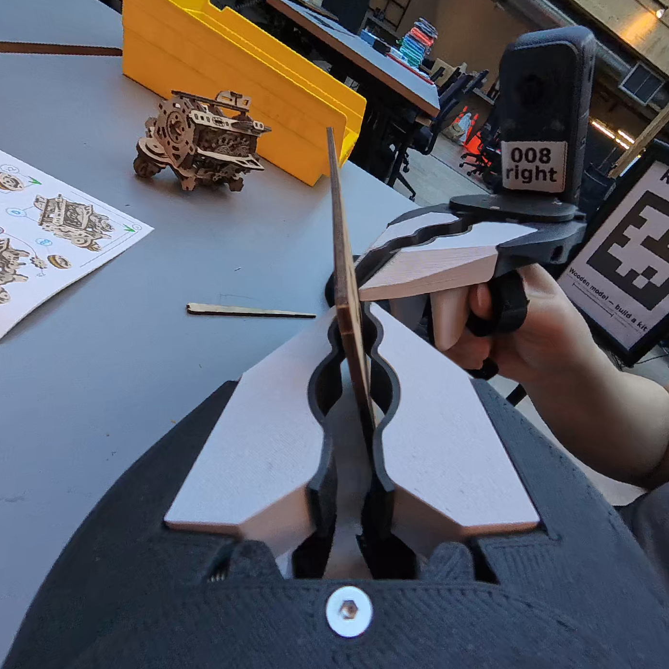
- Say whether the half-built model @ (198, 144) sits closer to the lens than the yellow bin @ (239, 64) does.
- Yep
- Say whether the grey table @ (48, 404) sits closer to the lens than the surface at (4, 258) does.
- Yep
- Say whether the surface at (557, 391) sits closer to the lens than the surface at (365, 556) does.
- Nope
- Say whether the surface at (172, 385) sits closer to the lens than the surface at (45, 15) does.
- Yep
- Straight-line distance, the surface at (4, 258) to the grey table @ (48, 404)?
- They're about 3.9 inches apart.
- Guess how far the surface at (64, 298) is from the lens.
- Close to 9.3 inches.
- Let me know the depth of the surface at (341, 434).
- About 10.1 inches from the camera.
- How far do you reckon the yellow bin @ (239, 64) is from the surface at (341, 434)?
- Just about 17.6 inches.
